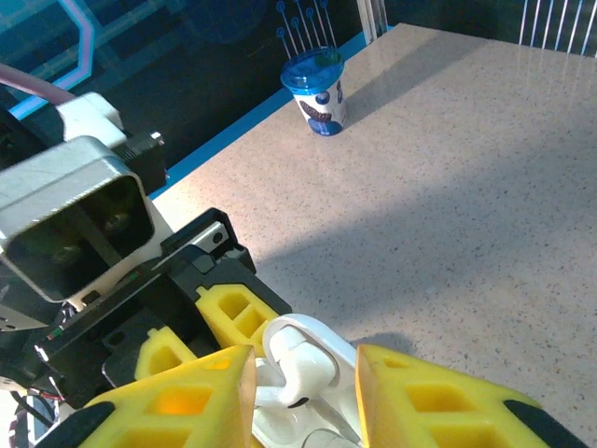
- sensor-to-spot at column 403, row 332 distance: 358 mm
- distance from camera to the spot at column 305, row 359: 110 mm
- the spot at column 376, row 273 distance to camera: 409 mm
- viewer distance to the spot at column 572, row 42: 516 mm
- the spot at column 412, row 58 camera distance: 653 mm
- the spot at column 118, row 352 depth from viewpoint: 138 mm
